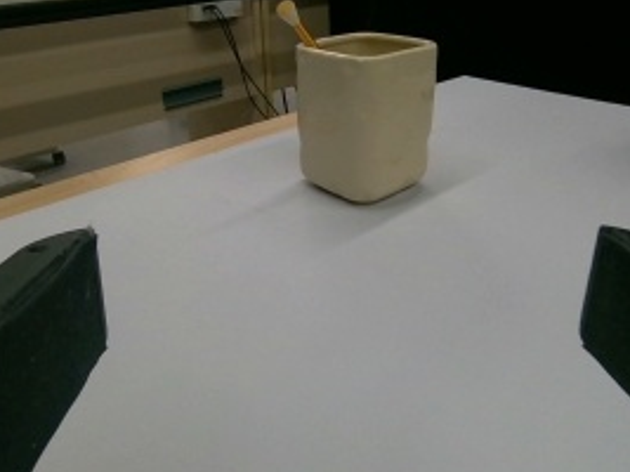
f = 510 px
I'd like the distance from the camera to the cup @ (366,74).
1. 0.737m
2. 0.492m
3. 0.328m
3

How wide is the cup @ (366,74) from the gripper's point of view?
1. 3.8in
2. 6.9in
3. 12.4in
1

